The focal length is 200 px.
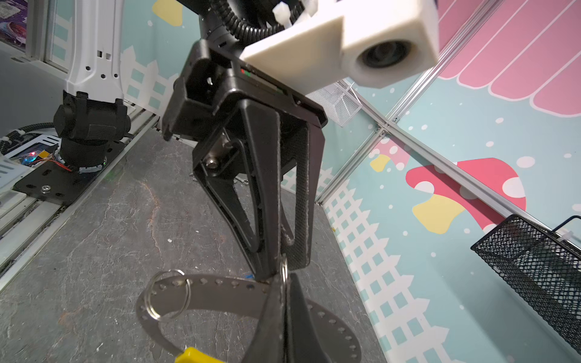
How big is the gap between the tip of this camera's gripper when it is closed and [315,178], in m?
0.06

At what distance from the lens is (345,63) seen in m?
0.09

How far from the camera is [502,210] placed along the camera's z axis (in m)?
0.44

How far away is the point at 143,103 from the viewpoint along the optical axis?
0.65 meters

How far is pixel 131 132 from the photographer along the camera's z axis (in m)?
0.55

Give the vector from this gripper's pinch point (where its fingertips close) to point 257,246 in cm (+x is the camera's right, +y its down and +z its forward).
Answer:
(-1.3, -1.5, 1.1)

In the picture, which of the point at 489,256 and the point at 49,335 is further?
the point at 489,256

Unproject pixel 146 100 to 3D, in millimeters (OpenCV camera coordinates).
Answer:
(-444, -218, 649)

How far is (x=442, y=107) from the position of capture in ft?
2.20

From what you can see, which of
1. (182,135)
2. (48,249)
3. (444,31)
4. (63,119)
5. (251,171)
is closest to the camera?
(251,171)

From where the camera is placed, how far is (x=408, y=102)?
76.6cm

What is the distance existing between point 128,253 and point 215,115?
35.8cm

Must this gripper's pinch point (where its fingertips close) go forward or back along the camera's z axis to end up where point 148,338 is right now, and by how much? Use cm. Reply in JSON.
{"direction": "forward", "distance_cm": 18.7}

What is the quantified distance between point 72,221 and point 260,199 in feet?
1.32

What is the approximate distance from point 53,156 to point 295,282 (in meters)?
0.50

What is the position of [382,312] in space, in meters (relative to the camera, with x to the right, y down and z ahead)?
(0.280, 0.374, 0.587)

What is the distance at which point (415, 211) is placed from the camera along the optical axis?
0.62 metres

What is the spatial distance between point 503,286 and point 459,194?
20.8cm

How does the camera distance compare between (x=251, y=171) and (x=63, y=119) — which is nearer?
(x=251, y=171)

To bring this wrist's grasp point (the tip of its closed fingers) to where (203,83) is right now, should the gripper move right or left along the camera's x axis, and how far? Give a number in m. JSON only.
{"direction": "left", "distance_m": 0.044}

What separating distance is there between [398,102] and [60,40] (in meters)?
1.07

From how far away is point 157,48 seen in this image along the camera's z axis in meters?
0.58

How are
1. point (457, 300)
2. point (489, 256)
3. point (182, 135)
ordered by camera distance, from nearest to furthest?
point (182, 135) → point (489, 256) → point (457, 300)

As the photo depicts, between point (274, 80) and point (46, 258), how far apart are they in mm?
393

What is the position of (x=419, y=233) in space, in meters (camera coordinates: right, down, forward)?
(0.387, 0.162, 0.586)

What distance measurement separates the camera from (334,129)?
2.647 feet

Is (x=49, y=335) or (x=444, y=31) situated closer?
(x=49, y=335)
